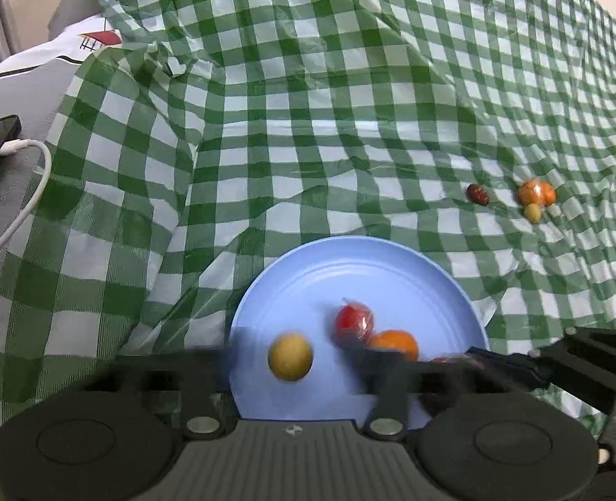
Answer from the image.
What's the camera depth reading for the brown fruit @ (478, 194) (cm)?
33.9 centimeters.
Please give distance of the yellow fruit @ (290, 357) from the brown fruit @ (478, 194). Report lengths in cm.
roughly 29.9 centimeters
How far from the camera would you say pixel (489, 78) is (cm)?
About 42.2 centimeters.
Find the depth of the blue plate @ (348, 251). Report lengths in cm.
26.0 centimeters from the camera.
